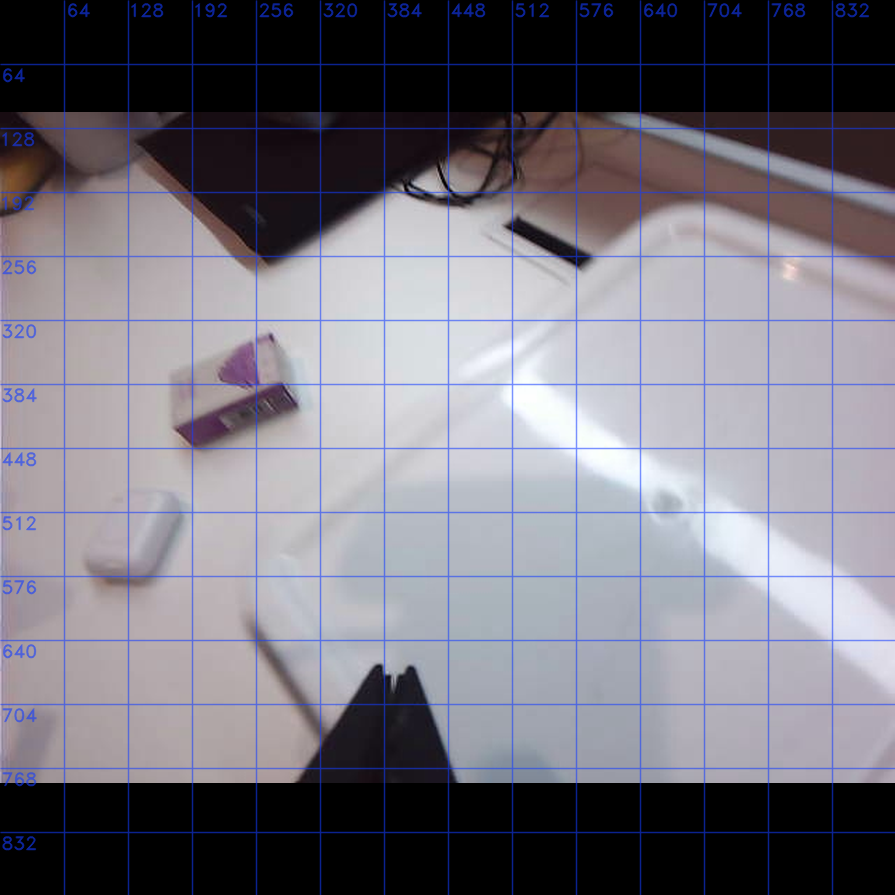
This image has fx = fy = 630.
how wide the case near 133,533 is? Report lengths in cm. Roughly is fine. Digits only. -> 4
